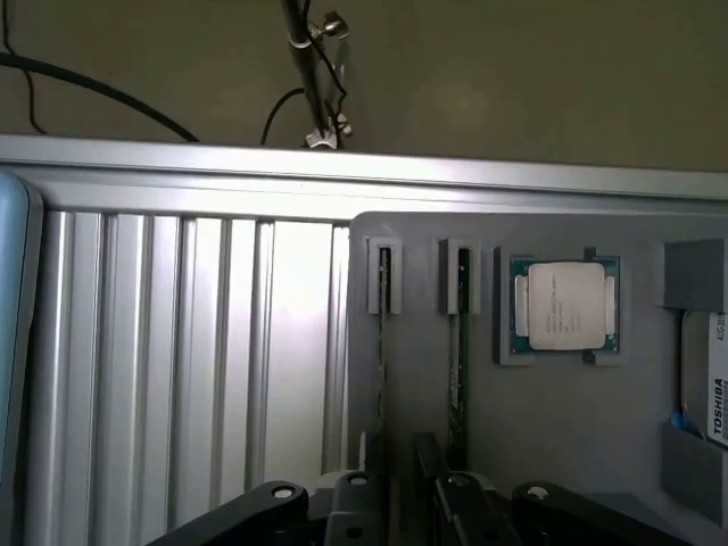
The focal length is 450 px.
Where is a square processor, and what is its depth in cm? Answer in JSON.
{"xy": [562, 300], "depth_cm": 21.2}
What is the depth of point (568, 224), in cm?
22.6
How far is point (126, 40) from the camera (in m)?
1.074
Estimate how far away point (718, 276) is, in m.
0.194
